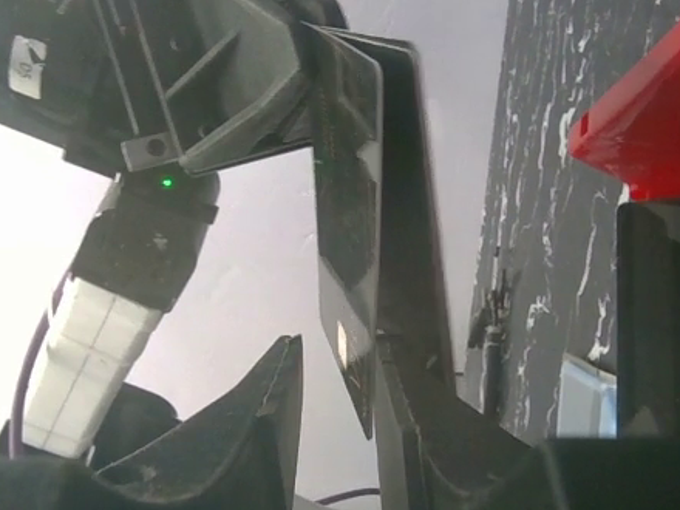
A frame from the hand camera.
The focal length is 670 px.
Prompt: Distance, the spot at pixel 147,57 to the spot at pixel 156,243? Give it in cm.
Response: 13.6

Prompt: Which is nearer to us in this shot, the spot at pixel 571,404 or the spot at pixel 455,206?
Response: spot at pixel 571,404

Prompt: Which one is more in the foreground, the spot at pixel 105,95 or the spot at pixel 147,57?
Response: spot at pixel 147,57

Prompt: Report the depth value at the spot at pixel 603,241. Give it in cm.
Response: 38.7

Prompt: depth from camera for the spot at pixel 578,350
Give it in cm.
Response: 42.0

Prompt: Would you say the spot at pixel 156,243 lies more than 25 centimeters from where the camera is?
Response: Yes

